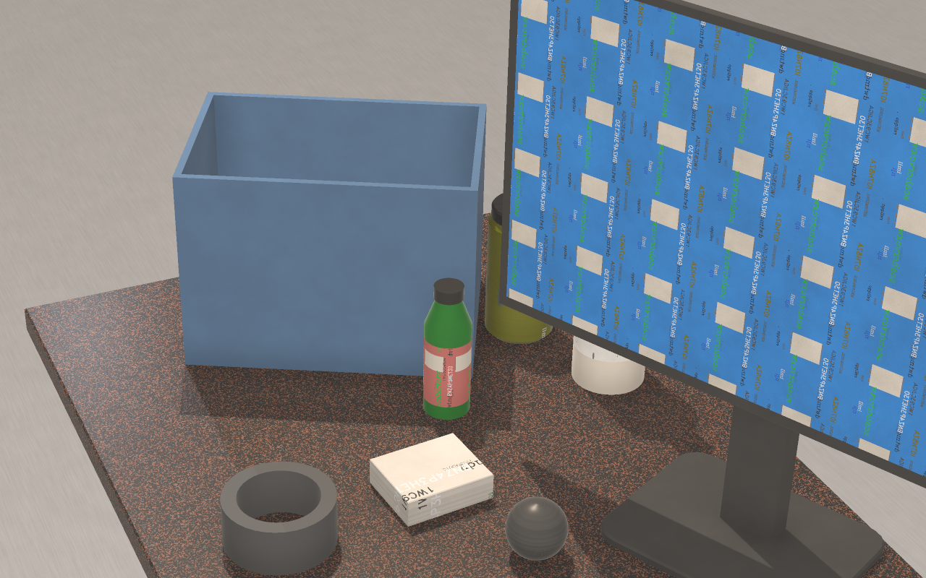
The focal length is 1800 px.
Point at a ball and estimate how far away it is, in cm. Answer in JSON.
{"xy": [536, 528], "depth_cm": 158.2}
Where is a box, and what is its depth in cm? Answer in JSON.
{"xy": [430, 479], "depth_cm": 166.8}
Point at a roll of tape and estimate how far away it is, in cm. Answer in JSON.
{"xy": [279, 538], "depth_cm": 156.9}
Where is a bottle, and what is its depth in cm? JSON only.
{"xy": [447, 352], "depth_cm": 175.9}
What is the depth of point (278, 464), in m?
1.650
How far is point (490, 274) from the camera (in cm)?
189.5
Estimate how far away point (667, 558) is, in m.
1.606
